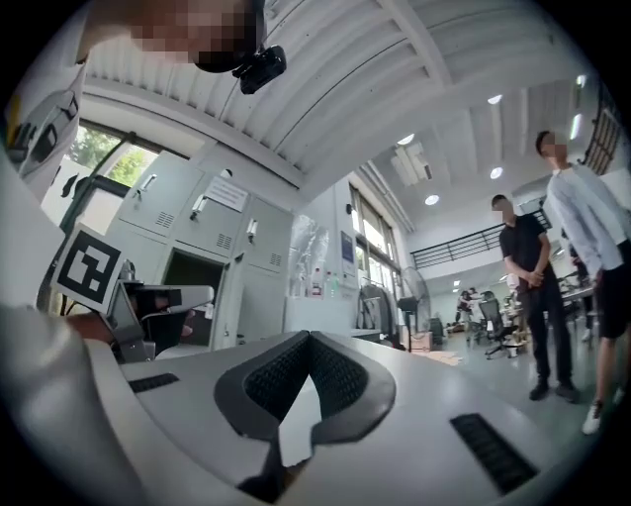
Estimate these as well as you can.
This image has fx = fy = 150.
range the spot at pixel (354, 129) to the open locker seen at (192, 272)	188.0cm
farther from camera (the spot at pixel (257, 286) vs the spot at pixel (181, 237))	the spot at pixel (257, 286)
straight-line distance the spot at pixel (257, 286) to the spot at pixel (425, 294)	172.1cm
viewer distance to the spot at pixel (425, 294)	142.2cm
